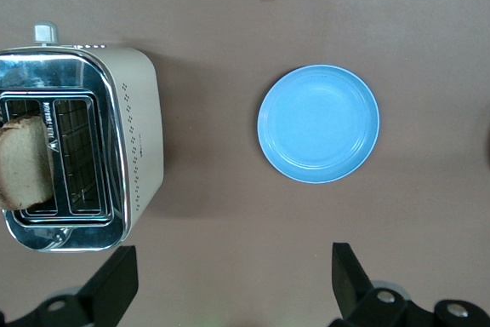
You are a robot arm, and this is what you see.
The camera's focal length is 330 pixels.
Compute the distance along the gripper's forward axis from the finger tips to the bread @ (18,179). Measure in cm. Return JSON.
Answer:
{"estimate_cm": 19.0}
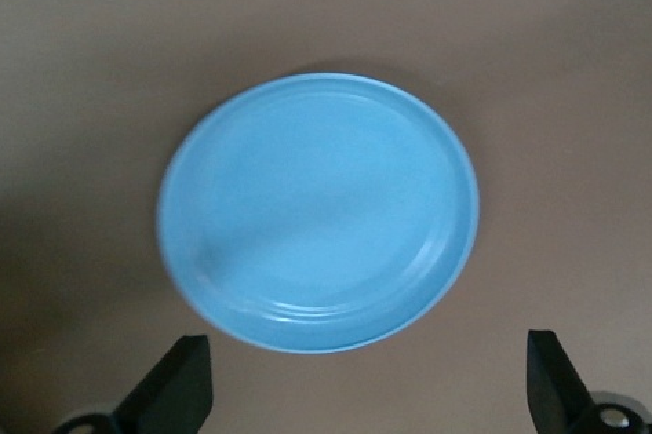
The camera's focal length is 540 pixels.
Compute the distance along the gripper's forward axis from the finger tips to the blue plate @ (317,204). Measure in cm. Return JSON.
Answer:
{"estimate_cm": 19.2}
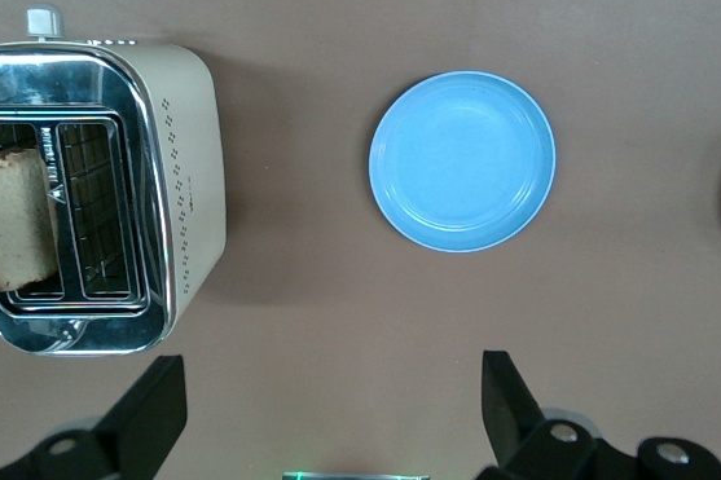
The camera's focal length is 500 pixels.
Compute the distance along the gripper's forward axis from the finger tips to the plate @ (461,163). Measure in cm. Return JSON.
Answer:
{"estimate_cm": 39.1}
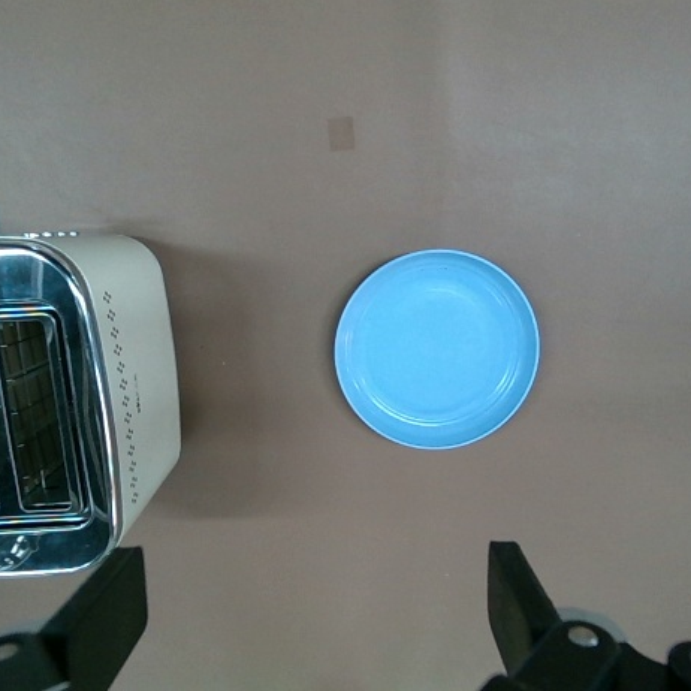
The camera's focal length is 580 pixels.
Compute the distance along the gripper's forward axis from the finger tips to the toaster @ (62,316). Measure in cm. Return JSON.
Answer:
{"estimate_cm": 22.9}
